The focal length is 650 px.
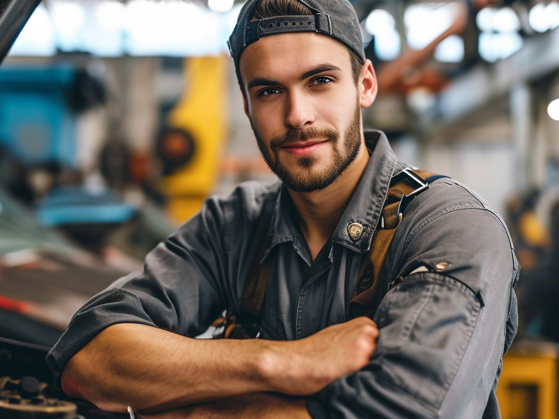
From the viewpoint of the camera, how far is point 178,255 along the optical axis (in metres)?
1.51

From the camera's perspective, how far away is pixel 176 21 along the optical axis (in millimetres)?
11390

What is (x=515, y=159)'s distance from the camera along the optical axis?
718 cm

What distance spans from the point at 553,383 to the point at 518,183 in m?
3.94

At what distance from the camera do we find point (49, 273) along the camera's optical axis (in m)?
2.85

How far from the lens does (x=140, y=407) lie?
1200 mm

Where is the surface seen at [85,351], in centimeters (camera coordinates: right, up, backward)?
(-38, -28, -128)

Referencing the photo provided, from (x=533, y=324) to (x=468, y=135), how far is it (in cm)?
920

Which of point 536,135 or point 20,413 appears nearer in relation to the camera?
point 20,413

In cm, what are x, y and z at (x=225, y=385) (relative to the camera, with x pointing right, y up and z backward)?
(-9, -30, -111)

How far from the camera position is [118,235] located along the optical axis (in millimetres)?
4128

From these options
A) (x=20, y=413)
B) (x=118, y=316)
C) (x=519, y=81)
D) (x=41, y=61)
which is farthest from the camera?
(x=519, y=81)

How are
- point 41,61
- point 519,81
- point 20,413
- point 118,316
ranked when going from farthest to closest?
1. point 519,81
2. point 41,61
3. point 118,316
4. point 20,413

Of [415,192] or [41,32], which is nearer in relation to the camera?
[415,192]

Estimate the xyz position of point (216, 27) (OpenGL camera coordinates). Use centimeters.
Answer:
(-106, 307, -1108)

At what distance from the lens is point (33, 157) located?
17.3ft

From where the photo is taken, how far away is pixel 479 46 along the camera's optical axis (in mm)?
6361

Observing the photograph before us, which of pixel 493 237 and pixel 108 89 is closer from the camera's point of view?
pixel 493 237

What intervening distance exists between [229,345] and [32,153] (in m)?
4.59

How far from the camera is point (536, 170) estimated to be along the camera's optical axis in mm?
7043

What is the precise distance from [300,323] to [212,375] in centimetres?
31

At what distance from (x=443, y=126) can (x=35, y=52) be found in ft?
18.4

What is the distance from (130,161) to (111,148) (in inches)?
10.4
